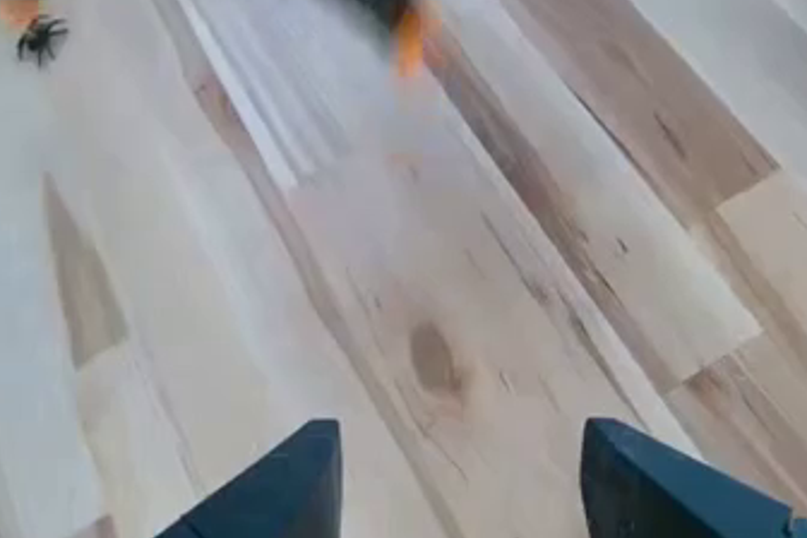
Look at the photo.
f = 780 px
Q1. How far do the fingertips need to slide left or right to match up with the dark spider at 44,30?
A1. That's 8.5 inches left.

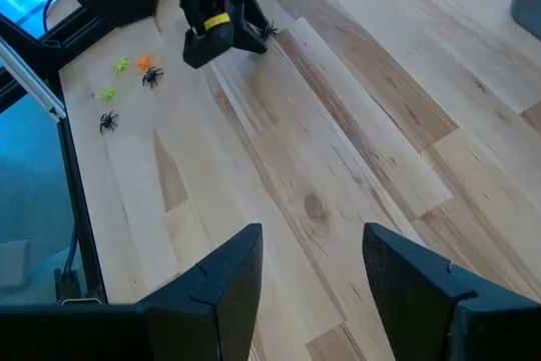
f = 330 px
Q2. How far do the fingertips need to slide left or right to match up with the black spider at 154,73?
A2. That's 7.8 inches left.

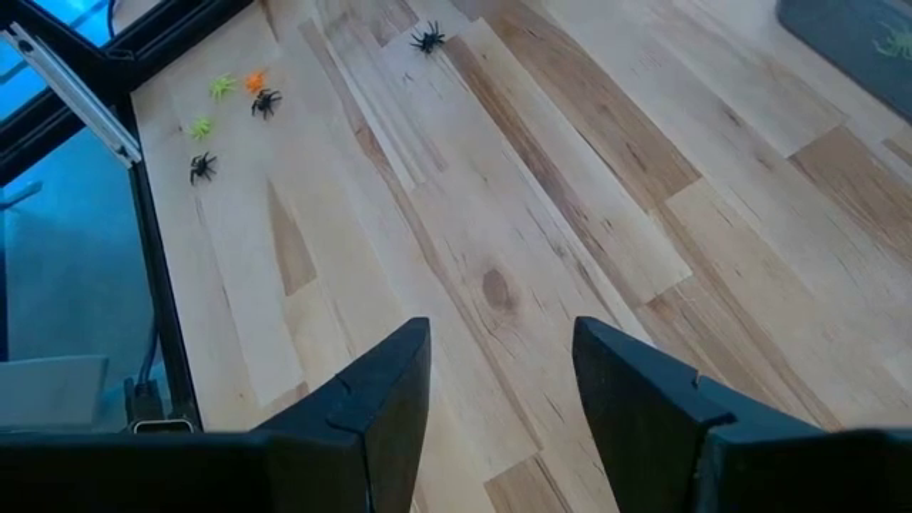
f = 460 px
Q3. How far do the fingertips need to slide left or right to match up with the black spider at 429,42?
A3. That's 1.7 inches left.

